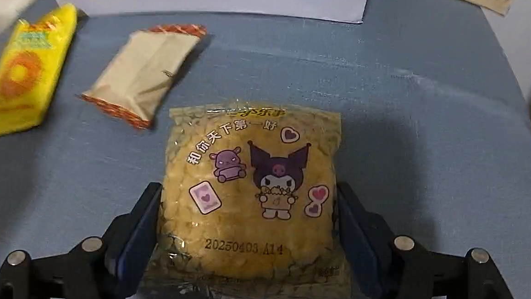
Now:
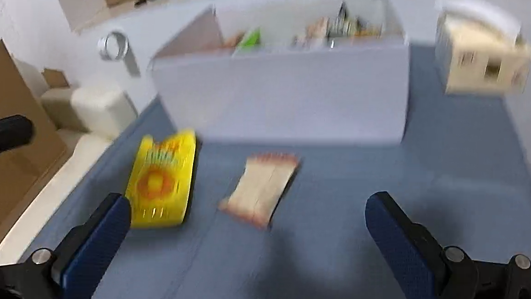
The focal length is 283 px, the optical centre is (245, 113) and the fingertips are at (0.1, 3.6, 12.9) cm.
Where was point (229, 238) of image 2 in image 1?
[91, 144]
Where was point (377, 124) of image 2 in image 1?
out of view
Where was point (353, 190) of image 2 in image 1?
[288, 76]
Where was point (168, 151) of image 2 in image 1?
[39, 34]
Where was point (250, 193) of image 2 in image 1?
[125, 74]
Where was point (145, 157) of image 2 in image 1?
[14, 45]
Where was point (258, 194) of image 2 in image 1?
[136, 74]
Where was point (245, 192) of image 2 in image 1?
[119, 73]
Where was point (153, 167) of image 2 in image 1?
[20, 56]
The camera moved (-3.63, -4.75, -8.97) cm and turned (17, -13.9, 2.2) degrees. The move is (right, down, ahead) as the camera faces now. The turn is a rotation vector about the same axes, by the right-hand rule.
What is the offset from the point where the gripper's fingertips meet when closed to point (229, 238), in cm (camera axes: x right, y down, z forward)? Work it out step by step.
Same point in image 1: (91, 144)
Lens distortion: too large to triangulate
Depth by eye ≈ 24.3 cm
Right of the camera ≈ -1.5 cm
Down from the camera ≈ 11.5 cm
From the fingertips = (right, down, depth) - fingertips = (-1.5, 11.5, 24.3) - (0.1, 3.6, 12.9) = (-1.6, 7.9, 11.4) cm
Would the fingertips close on that exact spot? no
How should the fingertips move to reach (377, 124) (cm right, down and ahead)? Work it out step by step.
Same point in image 1: out of view, so can't triangulate
Depth by eye ≈ 27.1 cm
Right of the camera ≈ 13.7 cm
Down from the camera ≈ 1.1 cm
From the fingertips = (right, down, depth) - fingertips = (13.7, 1.1, 27.1) - (0.1, 3.6, 12.9) = (13.6, -2.5, 14.2) cm
Would the fingertips close on that exact spot? no
